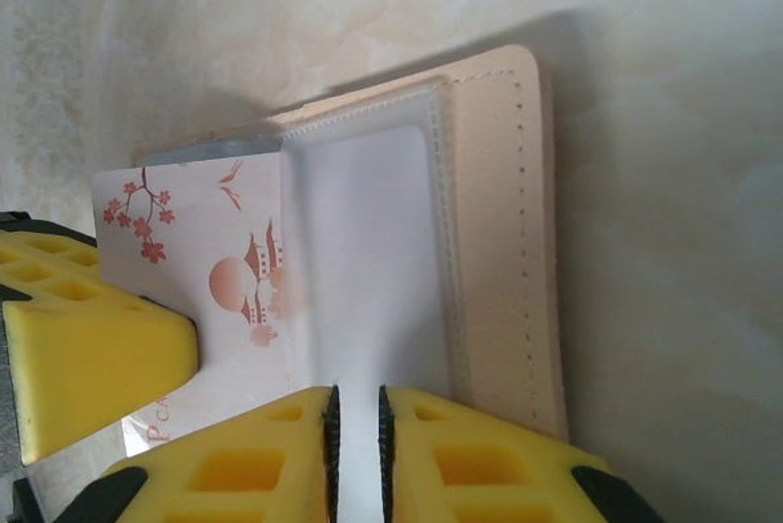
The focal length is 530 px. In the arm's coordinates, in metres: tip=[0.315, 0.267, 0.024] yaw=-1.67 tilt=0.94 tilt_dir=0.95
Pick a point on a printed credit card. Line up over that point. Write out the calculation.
Printed credit card: at (192, 269)
Where the gripper would land: (415, 393)
Gap right in the picture ~ -0.054 m
Gap up in the picture ~ 0.021 m
Picture right, in the arm's axes = (cos(yaw), sin(yaw)) = (cos(-1.67), sin(-1.67)) = (-0.099, -0.995)
Picture up, in the arm's axes = (-sin(yaw), cos(yaw)) = (0.995, -0.099)
Move = gap right * picture right + gap up * picture up = -0.054 * (-0.099, -0.995) + 0.021 * (0.995, -0.099) = (0.026, 0.052) m
Goal = tip + move = (0.315, 0.267) + (0.026, 0.052) = (0.341, 0.319) m
Length of the move = sqrt(0.026**2 + 0.052**2) = 0.058 m
Lined up already (within 0.02 m)? 0.058 >= 0.02, so no
